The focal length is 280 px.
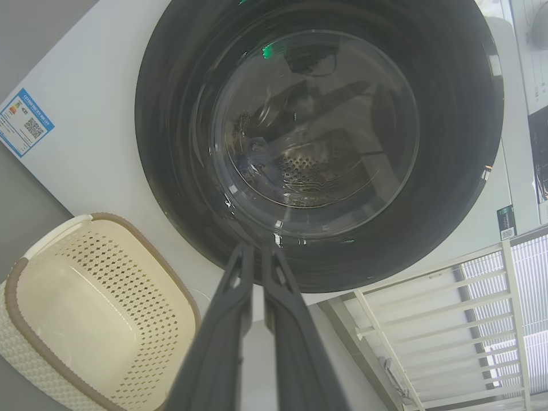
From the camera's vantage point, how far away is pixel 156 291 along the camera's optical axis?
50.0cm

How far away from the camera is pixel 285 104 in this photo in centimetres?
38.1

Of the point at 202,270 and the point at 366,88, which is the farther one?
the point at 202,270

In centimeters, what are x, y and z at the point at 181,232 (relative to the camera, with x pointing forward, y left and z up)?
(42.5, 14.2, -4.2)

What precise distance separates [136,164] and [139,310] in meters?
0.282

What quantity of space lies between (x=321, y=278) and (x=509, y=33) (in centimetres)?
40.3

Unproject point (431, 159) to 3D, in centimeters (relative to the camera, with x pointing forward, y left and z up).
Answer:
(36.6, -20.7, 6.0)

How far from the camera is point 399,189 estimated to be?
40.2cm

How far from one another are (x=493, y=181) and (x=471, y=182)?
0.078m

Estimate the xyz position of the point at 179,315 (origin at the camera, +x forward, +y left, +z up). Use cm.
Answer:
(50.3, 17.2, -20.2)

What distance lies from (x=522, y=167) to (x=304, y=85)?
0.329 m

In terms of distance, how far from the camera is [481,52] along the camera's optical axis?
293mm

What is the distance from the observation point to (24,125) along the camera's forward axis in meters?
0.409

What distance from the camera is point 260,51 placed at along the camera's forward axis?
1.140 feet

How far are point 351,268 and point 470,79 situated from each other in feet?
0.964

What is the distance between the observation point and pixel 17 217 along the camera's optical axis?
1.375 feet

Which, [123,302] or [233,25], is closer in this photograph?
[233,25]

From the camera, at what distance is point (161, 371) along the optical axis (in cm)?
44.0

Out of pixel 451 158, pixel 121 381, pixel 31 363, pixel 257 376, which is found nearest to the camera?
pixel 31 363

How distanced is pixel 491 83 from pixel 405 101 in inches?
3.59

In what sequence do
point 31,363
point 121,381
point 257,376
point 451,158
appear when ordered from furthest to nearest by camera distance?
point 257,376
point 121,381
point 451,158
point 31,363

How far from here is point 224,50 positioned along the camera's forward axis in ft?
1.104

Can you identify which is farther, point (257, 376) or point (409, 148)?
point (257, 376)
